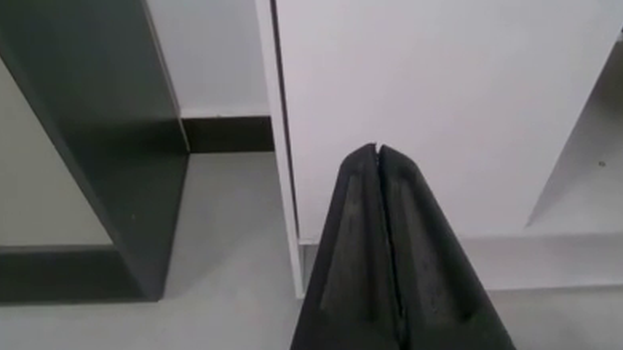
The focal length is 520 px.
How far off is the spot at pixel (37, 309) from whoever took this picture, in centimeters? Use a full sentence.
The depth of the spot at pixel (37, 309) is 67.5 centimeters.
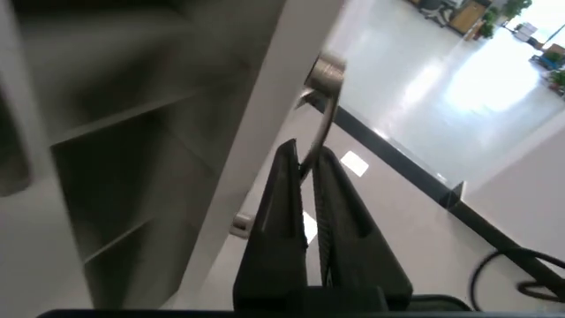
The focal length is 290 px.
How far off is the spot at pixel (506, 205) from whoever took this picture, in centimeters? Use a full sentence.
The depth of the spot at pixel (506, 205) is 128.4 centimeters.
